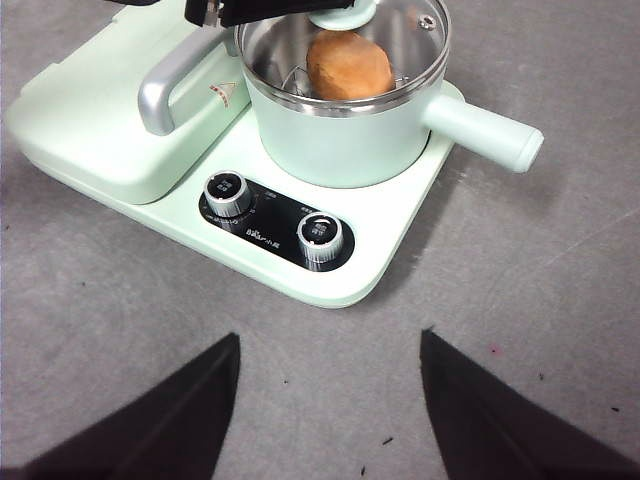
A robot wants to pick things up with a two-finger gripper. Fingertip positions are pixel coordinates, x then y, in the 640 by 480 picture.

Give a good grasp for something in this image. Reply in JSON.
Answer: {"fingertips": [[200, 171], [262, 226]]}

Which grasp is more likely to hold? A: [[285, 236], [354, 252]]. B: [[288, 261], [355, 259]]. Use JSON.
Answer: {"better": "A", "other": "slips"}

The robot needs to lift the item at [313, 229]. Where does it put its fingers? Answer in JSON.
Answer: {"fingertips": [[285, 243], [356, 238]]}

